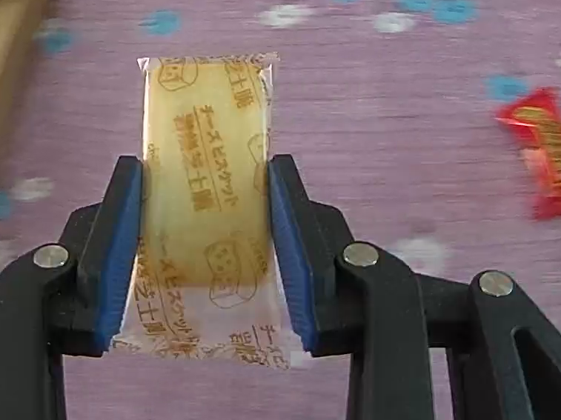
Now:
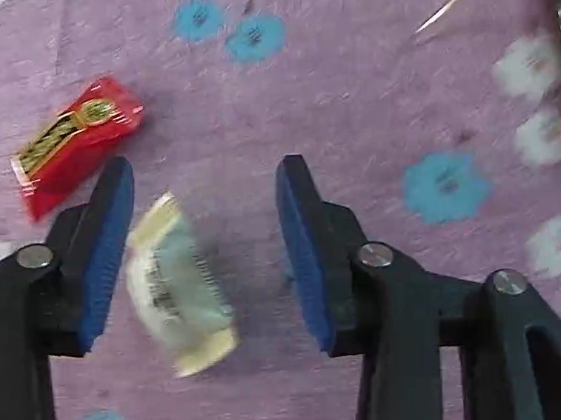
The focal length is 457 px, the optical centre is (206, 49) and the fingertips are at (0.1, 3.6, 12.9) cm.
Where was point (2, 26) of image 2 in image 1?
[292, 46]
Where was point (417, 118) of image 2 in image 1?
out of view
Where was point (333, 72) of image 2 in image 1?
out of view
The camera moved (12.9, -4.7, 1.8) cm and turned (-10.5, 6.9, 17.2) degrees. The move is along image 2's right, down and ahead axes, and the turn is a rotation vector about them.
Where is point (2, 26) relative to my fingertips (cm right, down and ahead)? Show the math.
Same point in image 1: (292, 46)
Lens distortion: too large to triangulate
Depth by eye ≈ 24.6 cm
Right of the camera ≈ -11.8 cm
Down from the camera ≈ -1.4 cm
Offset = (right, down, depth) − fingertips = (-11.8, -1.4, 24.6) − (0.1, 3.6, 12.9) = (-11.9, -5.0, 11.7) cm
If I closed now, would that point be between the fingertips? no
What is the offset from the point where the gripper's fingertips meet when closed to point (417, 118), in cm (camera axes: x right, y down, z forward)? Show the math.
Same point in image 1: out of view, so can't triangulate
Depth by eye ≈ 13.8 cm
Right of the camera ≈ 7.0 cm
Down from the camera ≈ 2.3 cm
Offset = (right, down, depth) − fingertips = (7.0, 2.3, 13.8) − (0.1, 3.6, 12.9) = (6.9, -1.3, 0.9) cm
If I closed now, would that point be between the fingertips? no
